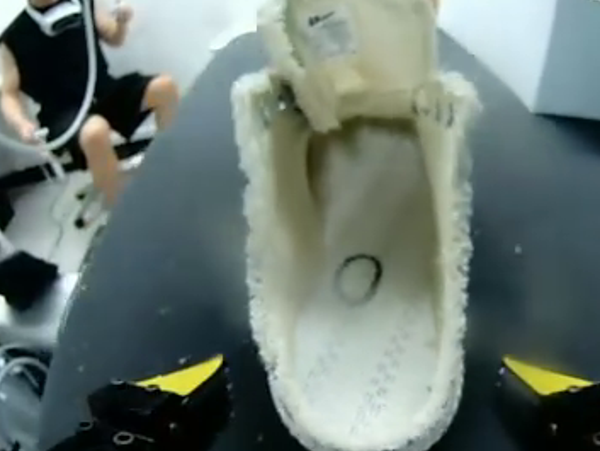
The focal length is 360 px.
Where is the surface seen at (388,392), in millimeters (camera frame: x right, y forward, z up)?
(31, 122, -63)

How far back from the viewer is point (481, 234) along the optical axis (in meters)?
0.197

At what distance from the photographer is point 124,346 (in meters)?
0.175

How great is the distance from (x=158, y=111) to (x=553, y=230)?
4.482 feet

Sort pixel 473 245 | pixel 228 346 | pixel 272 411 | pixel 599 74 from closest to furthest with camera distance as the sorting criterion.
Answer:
1. pixel 272 411
2. pixel 228 346
3. pixel 473 245
4. pixel 599 74

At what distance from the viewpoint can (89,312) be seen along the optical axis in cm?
19.6

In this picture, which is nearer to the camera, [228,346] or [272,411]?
[272,411]

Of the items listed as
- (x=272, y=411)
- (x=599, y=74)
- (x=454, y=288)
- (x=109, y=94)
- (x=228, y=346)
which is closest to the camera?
(x=454, y=288)

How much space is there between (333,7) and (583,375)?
22.0cm

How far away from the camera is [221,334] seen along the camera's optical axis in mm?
174

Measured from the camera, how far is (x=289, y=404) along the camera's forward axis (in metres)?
0.101

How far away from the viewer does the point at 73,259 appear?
137.7 centimetres

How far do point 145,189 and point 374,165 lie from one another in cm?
18.2

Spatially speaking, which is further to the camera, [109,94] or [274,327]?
[109,94]

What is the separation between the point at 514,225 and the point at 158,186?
26.1cm

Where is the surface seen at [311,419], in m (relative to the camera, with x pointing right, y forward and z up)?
(0.002, 0.098, -0.058)

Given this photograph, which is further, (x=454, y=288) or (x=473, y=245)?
(x=473, y=245)

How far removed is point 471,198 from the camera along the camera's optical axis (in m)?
0.220

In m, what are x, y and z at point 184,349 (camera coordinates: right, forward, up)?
(-0.061, 0.170, -0.061)

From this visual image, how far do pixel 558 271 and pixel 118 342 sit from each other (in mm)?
255

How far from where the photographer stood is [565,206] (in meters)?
0.202

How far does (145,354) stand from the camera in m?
0.170

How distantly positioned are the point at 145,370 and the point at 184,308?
0.041 meters
